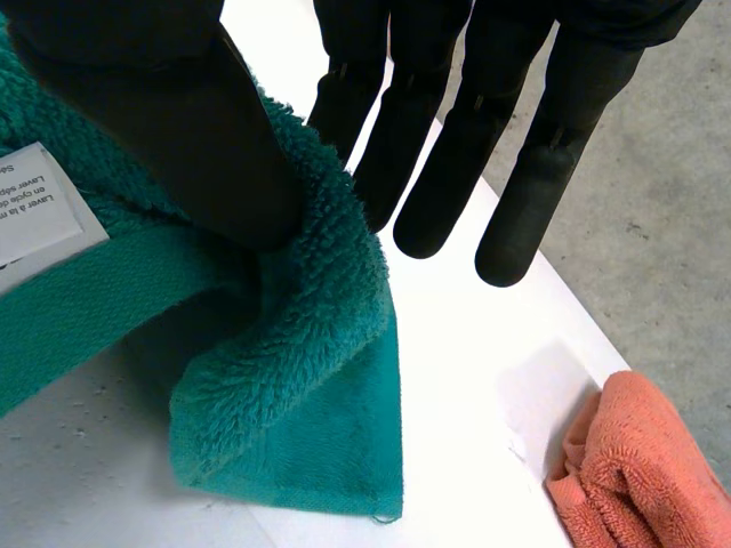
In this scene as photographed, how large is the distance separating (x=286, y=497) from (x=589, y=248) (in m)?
0.55

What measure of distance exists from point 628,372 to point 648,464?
0.561 ft

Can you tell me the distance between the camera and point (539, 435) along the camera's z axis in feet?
1.00

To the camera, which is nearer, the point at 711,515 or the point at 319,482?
the point at 319,482

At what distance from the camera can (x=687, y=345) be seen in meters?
0.57

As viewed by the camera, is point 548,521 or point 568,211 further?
point 568,211

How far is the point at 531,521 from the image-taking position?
0.24 meters

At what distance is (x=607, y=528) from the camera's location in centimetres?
25.2

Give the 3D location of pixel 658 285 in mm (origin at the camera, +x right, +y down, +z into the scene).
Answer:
(373, 20, 560)

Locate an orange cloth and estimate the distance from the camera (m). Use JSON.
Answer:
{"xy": [617, 458], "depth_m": 0.239}

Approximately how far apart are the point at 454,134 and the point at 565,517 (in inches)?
9.49

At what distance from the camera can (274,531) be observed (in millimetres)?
145

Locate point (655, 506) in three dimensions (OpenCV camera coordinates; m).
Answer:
(0.155, 0.125, 0.236)

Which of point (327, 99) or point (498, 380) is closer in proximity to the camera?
point (327, 99)

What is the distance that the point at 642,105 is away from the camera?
511 millimetres

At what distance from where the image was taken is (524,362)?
35.7 cm

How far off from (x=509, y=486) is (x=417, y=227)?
0.613ft

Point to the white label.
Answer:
(34, 218)

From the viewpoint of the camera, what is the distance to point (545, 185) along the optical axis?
0.12 m
